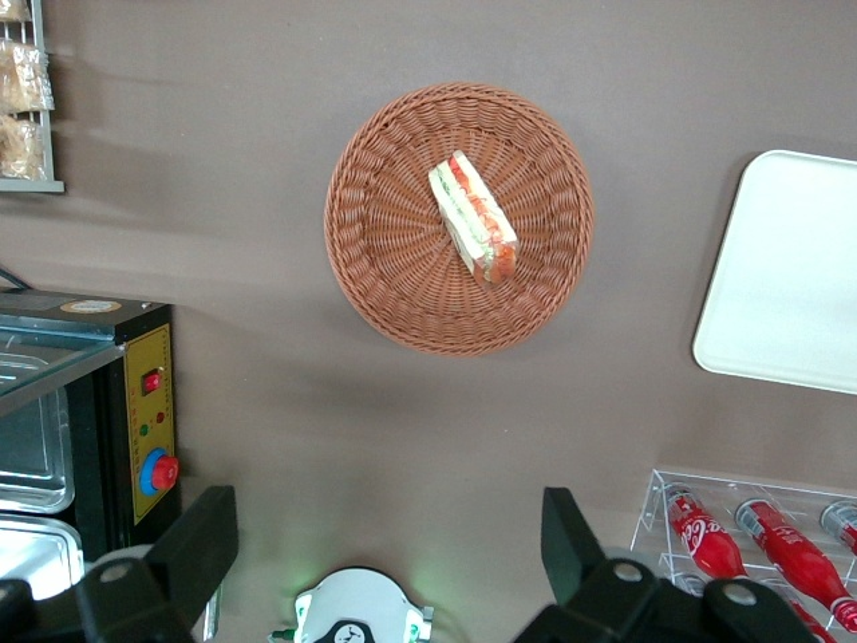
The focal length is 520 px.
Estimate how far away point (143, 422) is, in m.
0.614
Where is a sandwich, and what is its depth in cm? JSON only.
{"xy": [474, 216], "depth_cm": 51.3}
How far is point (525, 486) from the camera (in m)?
0.705
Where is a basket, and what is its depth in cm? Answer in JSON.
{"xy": [388, 288], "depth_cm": 62.4}
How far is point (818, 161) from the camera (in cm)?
57.8
